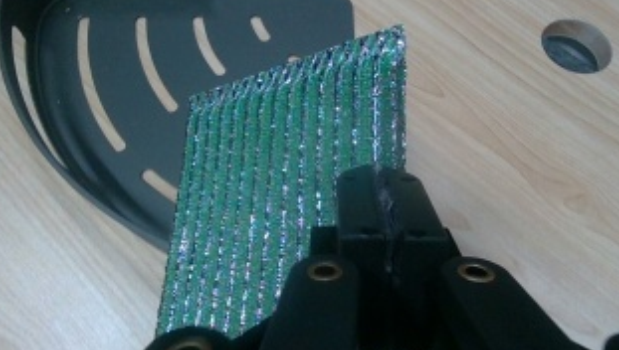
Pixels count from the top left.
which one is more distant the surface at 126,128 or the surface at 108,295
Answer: surface at 126,128
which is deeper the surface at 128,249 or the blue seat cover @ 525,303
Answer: Blue seat cover not found.
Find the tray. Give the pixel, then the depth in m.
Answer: 110,66, 0.297 m
